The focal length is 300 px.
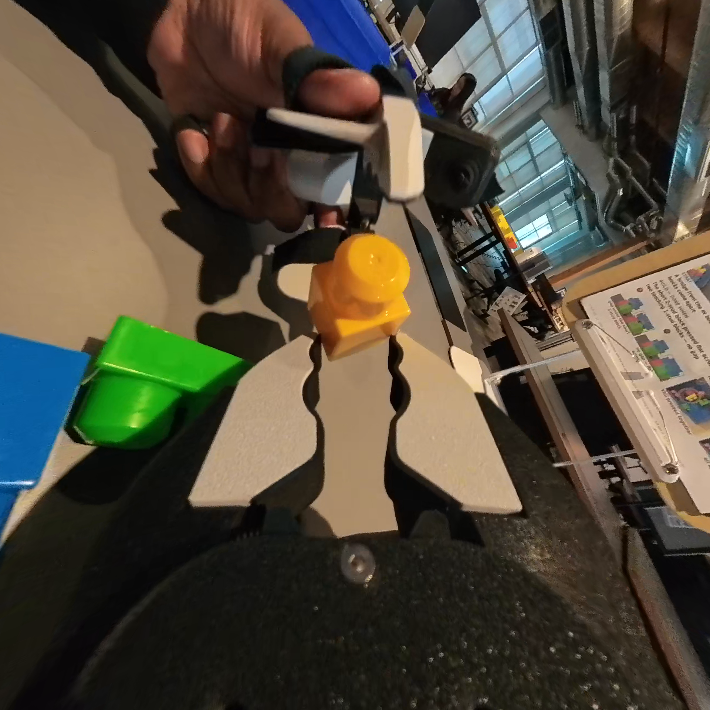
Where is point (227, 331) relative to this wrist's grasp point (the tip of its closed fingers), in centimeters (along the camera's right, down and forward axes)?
(-7.1, -0.3, 2.5)

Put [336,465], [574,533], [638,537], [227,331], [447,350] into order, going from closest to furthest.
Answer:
[574,533]
[227,331]
[336,465]
[447,350]
[638,537]

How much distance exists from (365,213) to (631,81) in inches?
289.94

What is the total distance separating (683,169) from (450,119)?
2.862 metres

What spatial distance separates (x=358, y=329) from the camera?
0.366 feet

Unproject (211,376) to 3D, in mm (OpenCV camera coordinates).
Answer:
(-56, 8, 116)

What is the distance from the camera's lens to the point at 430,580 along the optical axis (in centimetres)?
4.7

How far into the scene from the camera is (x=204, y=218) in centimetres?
18.9

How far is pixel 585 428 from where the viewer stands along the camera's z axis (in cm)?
256.7

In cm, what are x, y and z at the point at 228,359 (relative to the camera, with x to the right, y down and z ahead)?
(-5.3, 0.2, 12.3)

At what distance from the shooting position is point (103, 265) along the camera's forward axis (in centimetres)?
13.3

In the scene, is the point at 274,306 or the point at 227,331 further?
the point at 274,306

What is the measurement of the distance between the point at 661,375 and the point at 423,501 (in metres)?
0.477

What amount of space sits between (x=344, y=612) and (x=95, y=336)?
137 mm

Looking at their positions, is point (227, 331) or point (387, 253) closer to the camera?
point (387, 253)

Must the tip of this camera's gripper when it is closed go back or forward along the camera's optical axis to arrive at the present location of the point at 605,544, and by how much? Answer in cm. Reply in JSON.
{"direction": "back", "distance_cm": 8.8}

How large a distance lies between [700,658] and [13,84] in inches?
107.79

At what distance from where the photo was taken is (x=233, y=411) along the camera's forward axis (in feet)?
0.270

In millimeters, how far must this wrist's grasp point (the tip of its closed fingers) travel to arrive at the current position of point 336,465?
93

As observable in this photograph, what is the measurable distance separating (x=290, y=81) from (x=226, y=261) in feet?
0.322

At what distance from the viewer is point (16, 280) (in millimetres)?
109

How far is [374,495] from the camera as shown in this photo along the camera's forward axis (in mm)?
202

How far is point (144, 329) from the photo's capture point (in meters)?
0.104

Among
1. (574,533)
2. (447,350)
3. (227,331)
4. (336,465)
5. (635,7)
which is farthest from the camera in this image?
(635,7)

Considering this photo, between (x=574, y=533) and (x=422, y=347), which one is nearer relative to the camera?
(x=574, y=533)

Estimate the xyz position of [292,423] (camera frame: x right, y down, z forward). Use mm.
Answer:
(-17, 18, 79)

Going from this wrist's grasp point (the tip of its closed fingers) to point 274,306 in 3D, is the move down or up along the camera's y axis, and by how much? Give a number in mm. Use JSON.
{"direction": "up", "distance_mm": 22}
